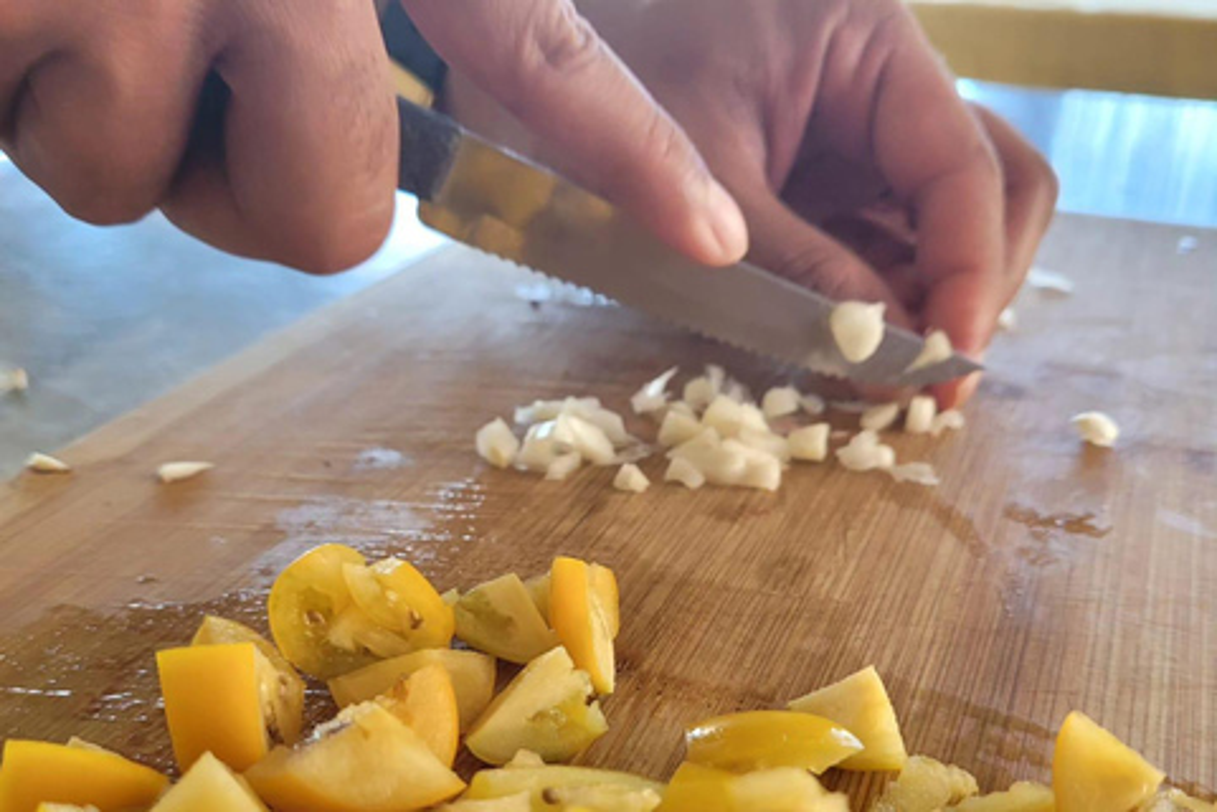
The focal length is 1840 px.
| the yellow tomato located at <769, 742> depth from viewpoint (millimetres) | 250 |
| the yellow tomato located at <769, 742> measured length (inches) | 0.9 |
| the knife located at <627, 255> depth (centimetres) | 36.0 |
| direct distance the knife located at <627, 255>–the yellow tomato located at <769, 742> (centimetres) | 13.4 |
